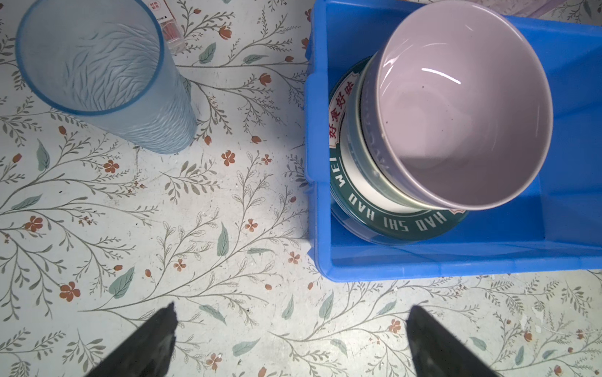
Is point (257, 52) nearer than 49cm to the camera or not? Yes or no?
yes
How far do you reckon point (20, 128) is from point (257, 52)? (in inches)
Just about 10.8in.
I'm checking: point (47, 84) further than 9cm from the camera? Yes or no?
yes
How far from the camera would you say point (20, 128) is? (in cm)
Somewhere near 24.7cm.
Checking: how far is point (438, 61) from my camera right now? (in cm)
Roughly 23.1cm from the viewpoint.
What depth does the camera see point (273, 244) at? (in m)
I'd estimate 0.290m.
